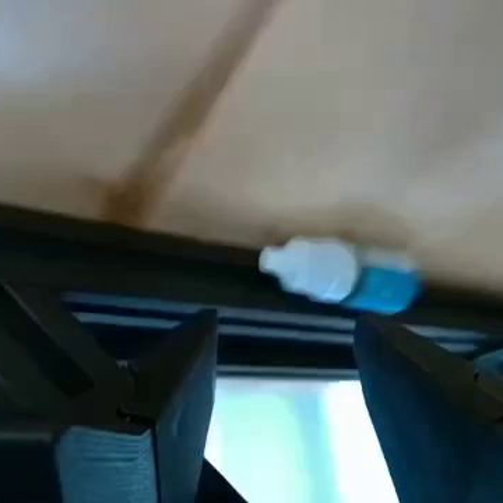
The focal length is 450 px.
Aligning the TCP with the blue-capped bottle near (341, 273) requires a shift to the right.
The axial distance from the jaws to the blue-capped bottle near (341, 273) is 3 centimetres.
